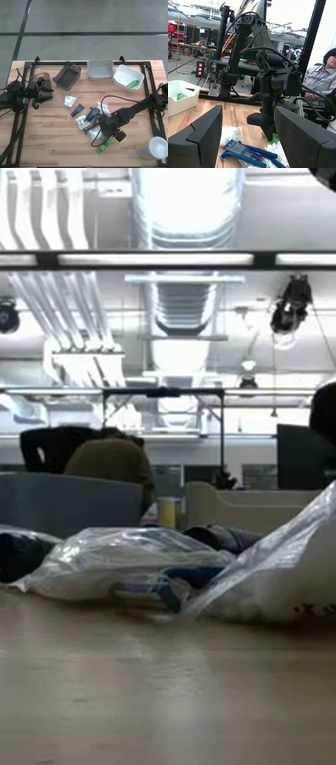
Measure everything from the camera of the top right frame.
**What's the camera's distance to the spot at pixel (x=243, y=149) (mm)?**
412

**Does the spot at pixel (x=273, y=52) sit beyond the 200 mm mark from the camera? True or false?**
True.

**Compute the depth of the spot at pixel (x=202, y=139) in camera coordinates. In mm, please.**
60

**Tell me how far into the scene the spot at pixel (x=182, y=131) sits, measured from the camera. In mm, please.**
64

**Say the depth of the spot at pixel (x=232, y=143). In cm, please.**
43.0

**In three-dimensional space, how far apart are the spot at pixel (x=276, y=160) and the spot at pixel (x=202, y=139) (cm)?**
40.2

